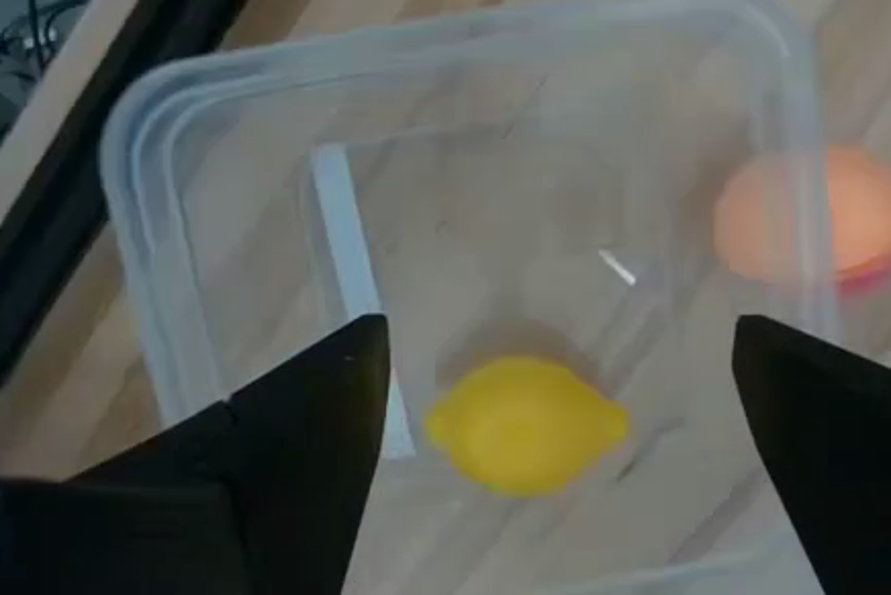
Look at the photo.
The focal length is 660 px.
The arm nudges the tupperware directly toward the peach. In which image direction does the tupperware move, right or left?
right
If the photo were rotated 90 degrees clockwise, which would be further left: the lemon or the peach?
the lemon
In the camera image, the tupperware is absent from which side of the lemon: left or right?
right
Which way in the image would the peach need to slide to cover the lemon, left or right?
left
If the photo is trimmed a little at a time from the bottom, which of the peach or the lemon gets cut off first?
the lemon
